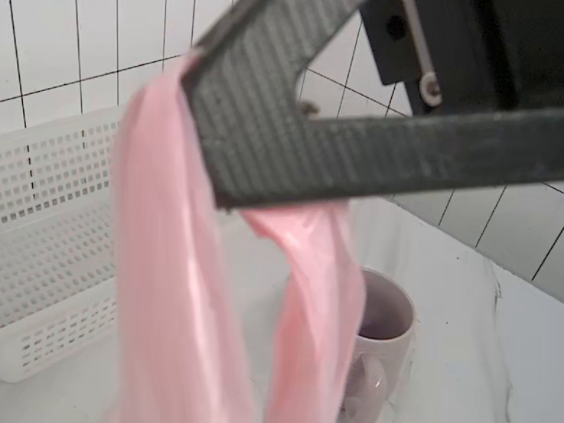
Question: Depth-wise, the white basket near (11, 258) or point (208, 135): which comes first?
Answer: Going with point (208, 135).

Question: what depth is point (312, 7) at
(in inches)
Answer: I'd say 2.5 in.

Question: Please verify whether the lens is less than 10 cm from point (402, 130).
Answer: Yes.

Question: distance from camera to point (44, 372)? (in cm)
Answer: The camera is 44.3 cm from point (44, 372).

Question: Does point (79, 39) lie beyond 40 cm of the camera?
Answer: Yes.

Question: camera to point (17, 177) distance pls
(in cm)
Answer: Somewhere near 56.1 cm.

